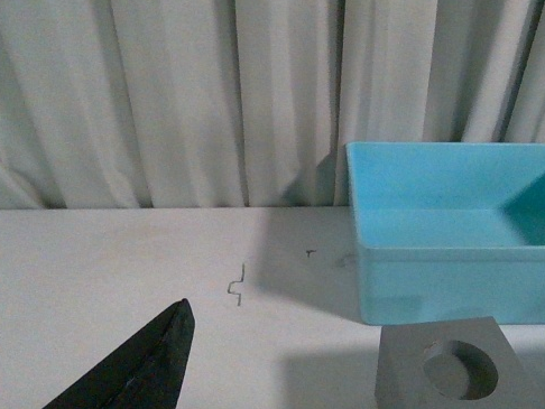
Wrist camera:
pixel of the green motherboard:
not in frame
